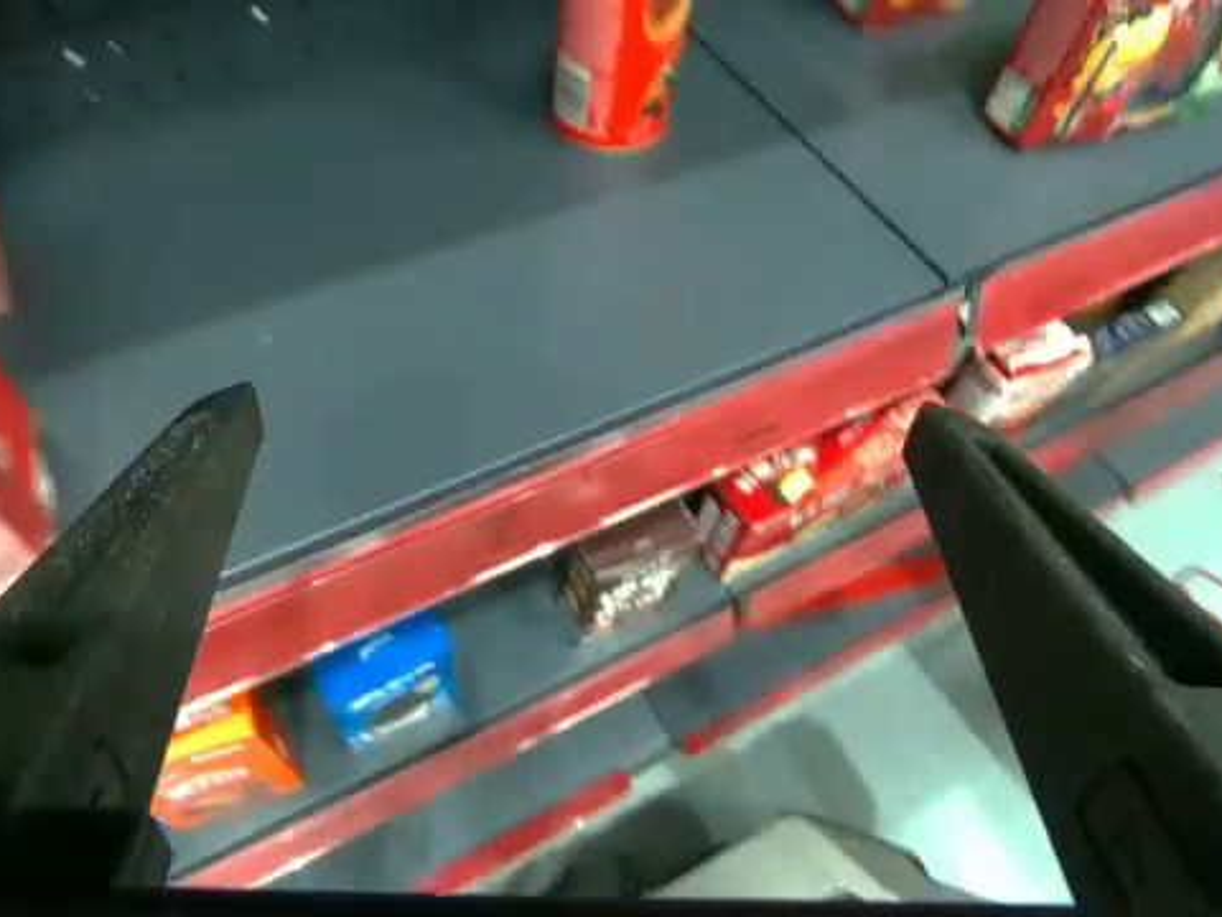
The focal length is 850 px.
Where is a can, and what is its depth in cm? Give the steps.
Position in the image: (622, 39)
Endpoints: (555, 66), (674, 78)
Span in pixels = √((674 − 555)² + (78 − 66)²) = 120 px
Actual span ≈ 6.2 cm
Distance = focal length × actual span ÷ span in pixels = 850 × 6.2 ÷ 120 = 43.9 cm
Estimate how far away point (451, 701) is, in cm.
71.0
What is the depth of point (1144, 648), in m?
0.081
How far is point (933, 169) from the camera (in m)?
0.471
